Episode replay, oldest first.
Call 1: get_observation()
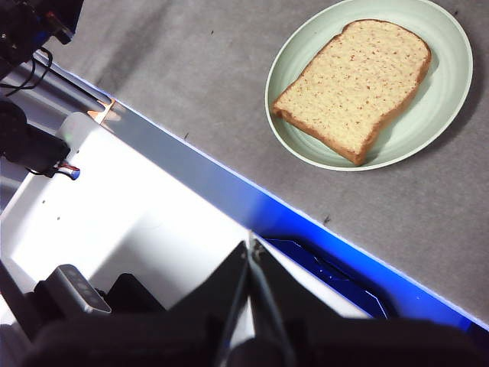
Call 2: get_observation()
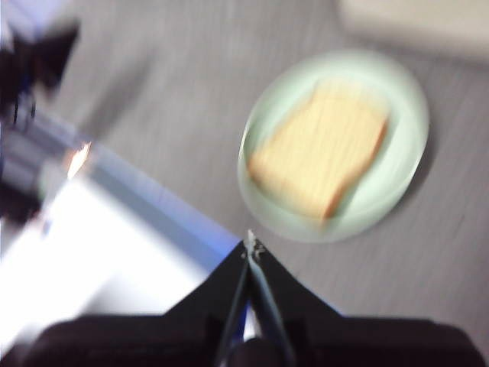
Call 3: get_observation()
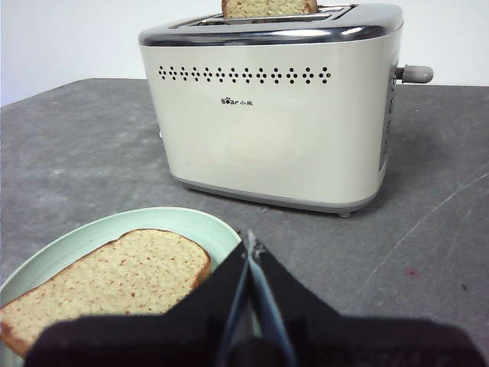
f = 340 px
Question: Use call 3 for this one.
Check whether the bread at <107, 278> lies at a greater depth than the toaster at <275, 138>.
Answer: No.

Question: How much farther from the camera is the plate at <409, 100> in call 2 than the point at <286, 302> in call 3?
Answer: 0.291 m.

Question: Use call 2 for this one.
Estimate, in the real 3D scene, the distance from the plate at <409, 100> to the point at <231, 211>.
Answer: 0.236 m.

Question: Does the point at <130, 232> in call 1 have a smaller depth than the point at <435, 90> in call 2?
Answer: No.

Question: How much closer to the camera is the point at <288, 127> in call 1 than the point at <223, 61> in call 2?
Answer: 0.136 m.

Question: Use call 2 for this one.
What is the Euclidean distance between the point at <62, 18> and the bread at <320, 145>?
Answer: 0.679 m.

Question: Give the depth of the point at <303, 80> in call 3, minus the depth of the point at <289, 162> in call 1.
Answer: -0.100 m.

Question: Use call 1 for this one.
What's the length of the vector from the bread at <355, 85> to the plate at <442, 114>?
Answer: 0.083 m.

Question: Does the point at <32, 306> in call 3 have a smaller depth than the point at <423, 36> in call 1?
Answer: Yes.

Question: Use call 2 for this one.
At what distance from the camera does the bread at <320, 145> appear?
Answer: 0.375 m.

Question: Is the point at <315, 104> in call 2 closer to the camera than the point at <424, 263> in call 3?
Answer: No.

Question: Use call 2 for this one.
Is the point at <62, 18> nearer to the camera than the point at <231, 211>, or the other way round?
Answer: The point at <231, 211>.

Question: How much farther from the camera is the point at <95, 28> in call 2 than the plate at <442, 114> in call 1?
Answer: 0.362 m.

